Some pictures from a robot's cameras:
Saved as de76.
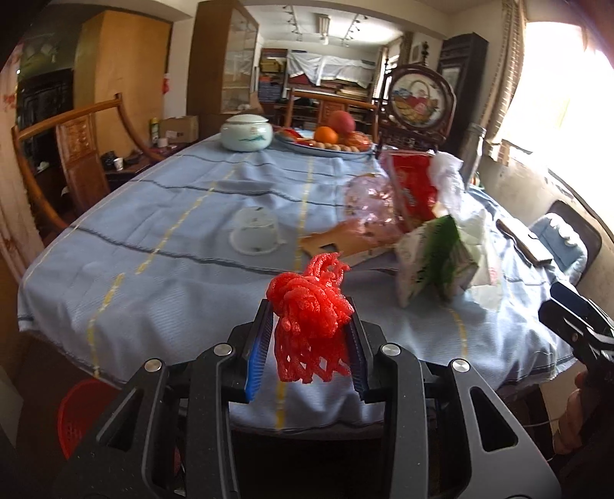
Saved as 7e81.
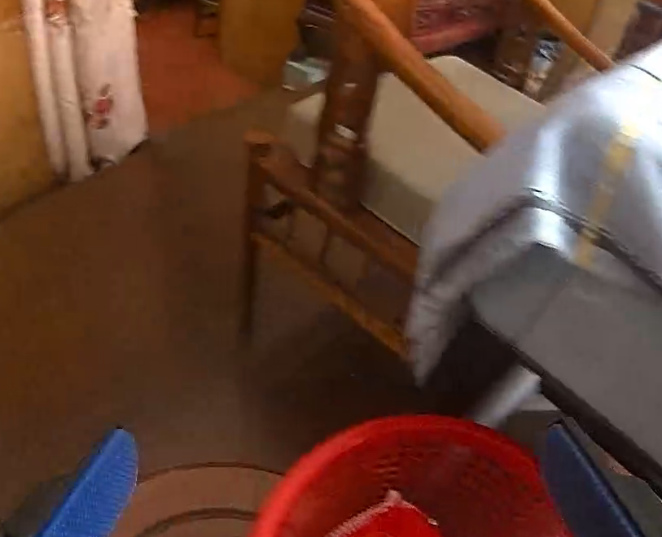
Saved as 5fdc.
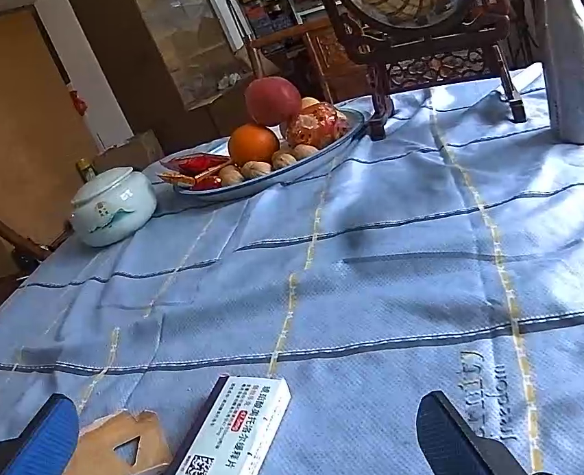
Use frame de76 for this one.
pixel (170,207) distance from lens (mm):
287
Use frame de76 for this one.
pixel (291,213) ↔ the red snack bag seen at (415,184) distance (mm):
162
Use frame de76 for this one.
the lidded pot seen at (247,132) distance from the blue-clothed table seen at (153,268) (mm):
434
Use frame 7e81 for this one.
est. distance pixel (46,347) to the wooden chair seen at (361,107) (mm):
799
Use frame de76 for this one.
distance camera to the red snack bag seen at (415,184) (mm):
228
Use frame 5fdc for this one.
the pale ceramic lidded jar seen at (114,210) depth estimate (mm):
550
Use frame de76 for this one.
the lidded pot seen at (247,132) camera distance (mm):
513
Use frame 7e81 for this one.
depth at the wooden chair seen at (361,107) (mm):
548
